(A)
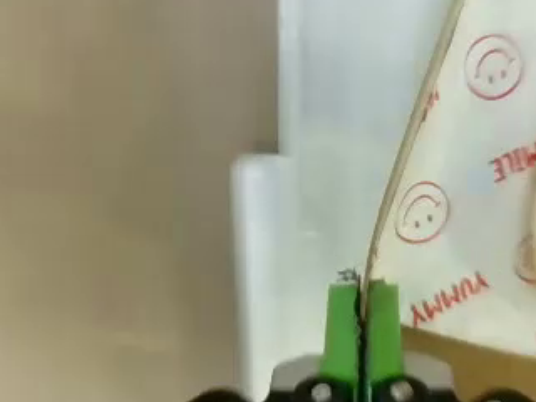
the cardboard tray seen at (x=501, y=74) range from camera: 7 in
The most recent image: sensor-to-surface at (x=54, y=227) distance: 10 in
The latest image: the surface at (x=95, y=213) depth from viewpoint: 10 in
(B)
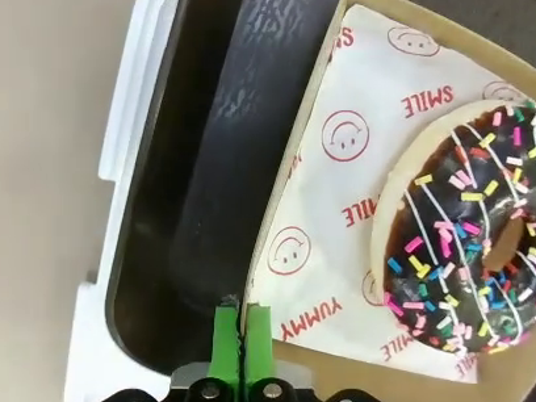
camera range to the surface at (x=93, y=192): 15 in
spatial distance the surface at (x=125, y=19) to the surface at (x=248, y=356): 12 in
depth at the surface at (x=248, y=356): 5 in
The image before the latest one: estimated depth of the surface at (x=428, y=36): 8 in
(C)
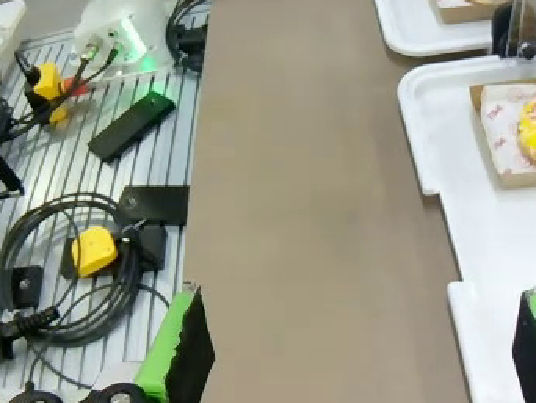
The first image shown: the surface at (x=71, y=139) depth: 9 in
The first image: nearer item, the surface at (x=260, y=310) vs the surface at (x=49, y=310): The surface at (x=260, y=310)
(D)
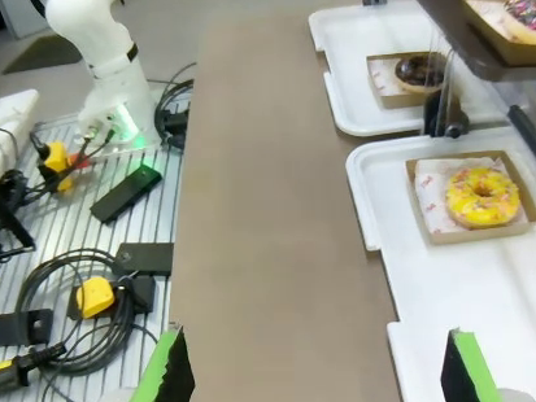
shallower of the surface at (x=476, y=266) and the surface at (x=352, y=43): The surface at (x=476, y=266)
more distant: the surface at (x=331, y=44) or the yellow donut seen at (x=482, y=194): The surface at (x=331, y=44)
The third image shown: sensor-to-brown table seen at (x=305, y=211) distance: 22 in
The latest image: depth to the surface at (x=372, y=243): 21 in
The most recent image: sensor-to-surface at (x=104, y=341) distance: 26 in
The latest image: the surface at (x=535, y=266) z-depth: 19 in
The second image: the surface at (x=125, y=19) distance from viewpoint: 14 in
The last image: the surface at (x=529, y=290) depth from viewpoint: 18 in
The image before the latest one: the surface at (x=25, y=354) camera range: 27 in
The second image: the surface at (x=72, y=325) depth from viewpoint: 16 in
